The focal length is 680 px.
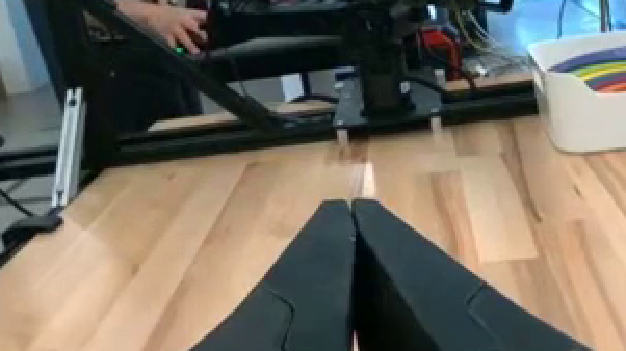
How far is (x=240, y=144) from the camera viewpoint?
2.682 feet

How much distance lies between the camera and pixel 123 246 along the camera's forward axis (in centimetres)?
63.2

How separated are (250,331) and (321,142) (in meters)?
0.74

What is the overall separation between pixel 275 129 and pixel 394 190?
0.707 feet

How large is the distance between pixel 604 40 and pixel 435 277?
2.287 feet

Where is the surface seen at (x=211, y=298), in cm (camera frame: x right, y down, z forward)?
(-7.7, 9.1, 51.9)

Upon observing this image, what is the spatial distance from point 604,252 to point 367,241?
1.456 feet

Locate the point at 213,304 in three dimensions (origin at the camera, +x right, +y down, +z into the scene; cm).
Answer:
(-7.4, 9.4, 50.9)

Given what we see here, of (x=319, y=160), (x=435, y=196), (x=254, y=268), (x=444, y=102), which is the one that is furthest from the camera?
(x=444, y=102)

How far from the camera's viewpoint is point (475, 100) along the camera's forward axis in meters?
0.79

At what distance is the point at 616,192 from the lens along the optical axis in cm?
56.3

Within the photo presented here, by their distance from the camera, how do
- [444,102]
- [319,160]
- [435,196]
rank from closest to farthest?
[435,196], [319,160], [444,102]

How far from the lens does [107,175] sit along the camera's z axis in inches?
32.55

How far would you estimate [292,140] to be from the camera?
808 millimetres

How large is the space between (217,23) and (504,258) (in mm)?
550

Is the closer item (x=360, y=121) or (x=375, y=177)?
(x=375, y=177)

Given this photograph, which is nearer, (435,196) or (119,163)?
(435,196)

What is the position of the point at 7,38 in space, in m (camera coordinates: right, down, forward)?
(-2.173, -0.972, 4.643)

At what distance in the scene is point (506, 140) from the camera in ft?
2.33

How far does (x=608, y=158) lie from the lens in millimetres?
625

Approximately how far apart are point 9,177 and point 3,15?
427.6 centimetres

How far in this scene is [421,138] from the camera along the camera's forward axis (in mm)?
760

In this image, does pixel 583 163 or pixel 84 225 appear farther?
pixel 84 225
